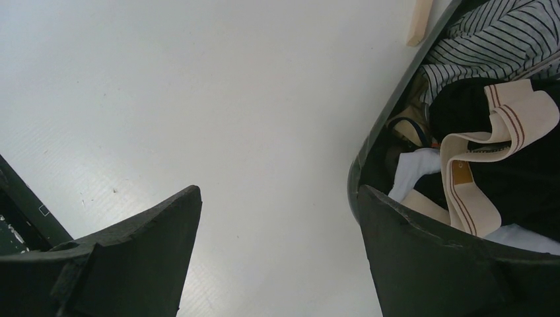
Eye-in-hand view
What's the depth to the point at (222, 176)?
It's about 13.1 in away.
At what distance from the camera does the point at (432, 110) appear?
Its depth is about 11.7 in.
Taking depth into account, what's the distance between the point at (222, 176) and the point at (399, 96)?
8.2 in or so.
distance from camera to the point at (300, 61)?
13.8 in, roughly.
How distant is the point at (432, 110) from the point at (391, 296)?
The distance is about 9.8 in.
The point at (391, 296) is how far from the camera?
4.1 in.
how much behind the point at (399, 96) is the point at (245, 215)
by 1.8 in
